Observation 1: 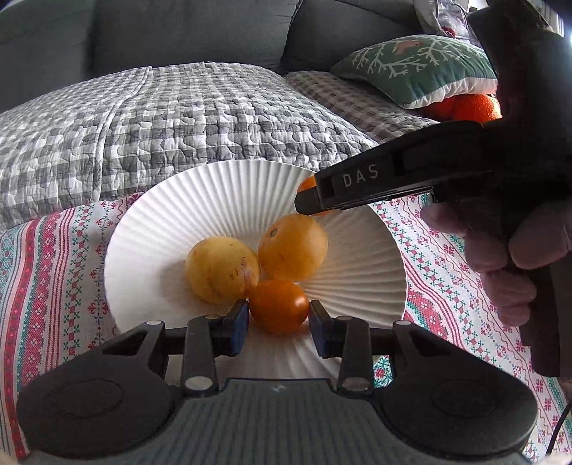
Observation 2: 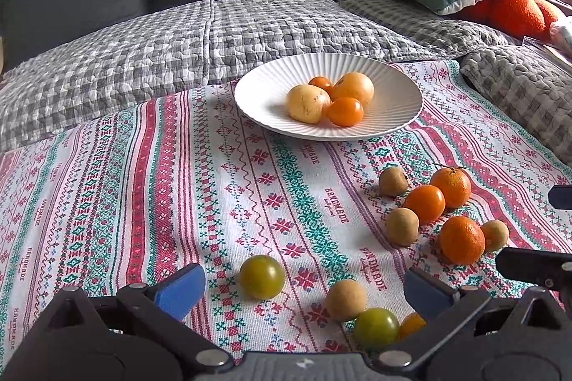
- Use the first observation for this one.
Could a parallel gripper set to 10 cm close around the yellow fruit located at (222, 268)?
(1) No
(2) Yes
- (2) Yes
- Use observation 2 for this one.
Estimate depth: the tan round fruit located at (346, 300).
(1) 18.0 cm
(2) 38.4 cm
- (1) 18.0 cm
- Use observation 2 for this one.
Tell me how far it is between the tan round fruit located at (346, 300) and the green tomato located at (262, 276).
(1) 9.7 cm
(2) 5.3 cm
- (2) 5.3 cm
